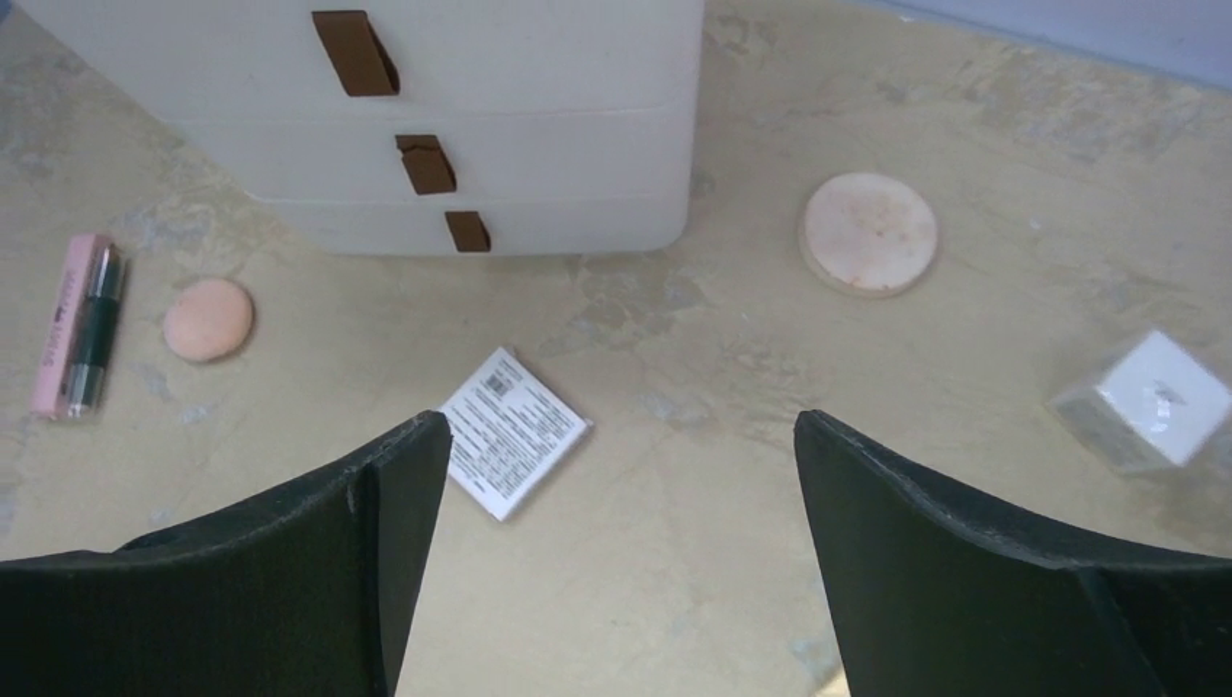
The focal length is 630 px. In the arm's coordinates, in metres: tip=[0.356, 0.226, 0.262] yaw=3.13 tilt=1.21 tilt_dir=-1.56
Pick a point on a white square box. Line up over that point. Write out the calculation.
White square box: at (1144, 413)
Spot straight below the gripper: (652, 509)
Error right in the image ≈ 0.268 m
Error up in the image ≈ 0.045 m
Image right, in the arm's axes = (cos(yaw), sin(yaw)) = (cos(3.13), sin(3.13)) = (-1.000, 0.012)
Image up, in the arm's axes = (-sin(yaw), cos(yaw)) = (-0.012, -1.000)
Move = error right * image right + error up * image up = 0.268 * (-1.000, 0.012) + 0.045 * (-0.012, -1.000) = (-0.269, -0.042) m
Target = tip + move = (0.356, 0.226) + (-0.269, -0.042) = (0.087, 0.184) m
Distance to move = sqrt((-0.269)^2 + (-0.042)^2) = 0.272 m
Lined up before moving (within 0.02 m)? 0.272 >= 0.02, so no
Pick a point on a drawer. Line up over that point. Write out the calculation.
Drawer: at (211, 58)
Spot straight below the gripper: (652, 509)
Error right in the image ≈ -0.172 m
Error up in the image ≈ 0.164 m
Image right, in the arm's axes = (cos(yaw), sin(yaw)) = (cos(3.13), sin(3.13)) = (-1.000, 0.012)
Image up, in the arm's axes = (-sin(yaw), cos(yaw)) = (-0.012, -1.000)
Move = error right * image right + error up * image up = -0.172 * (-1.000, 0.012) + 0.164 * (-0.012, -1.000) = (0.170, -0.166) m
Target = tip + move = (0.356, 0.226) + (0.170, -0.166) = (0.526, 0.060) m
Distance to move = sqrt(0.170^2 + (-0.166)^2) = 0.238 m
Lined up before moving (within 0.02 m)? 0.238 >= 0.02, so no
